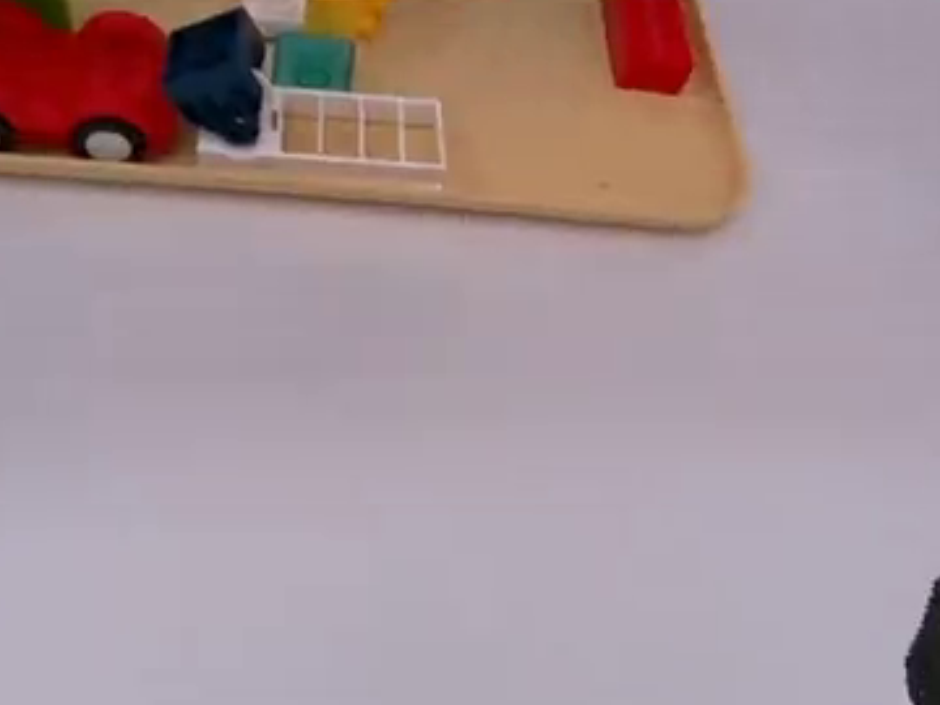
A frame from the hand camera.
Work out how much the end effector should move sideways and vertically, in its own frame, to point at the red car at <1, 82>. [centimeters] left 15 centimetres / down 3 centimetres
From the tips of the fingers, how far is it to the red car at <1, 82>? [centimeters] 33 centimetres
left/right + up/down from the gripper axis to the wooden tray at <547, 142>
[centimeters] right 5 centimetres / down 7 centimetres
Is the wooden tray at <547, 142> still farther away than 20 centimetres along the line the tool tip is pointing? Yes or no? yes
